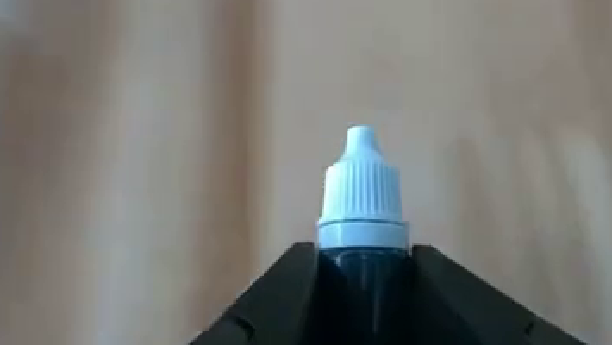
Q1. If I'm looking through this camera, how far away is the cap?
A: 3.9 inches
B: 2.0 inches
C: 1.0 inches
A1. A

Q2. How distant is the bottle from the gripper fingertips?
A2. 0.5 inches.

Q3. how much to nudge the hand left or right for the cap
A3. Left 0.1 inches.

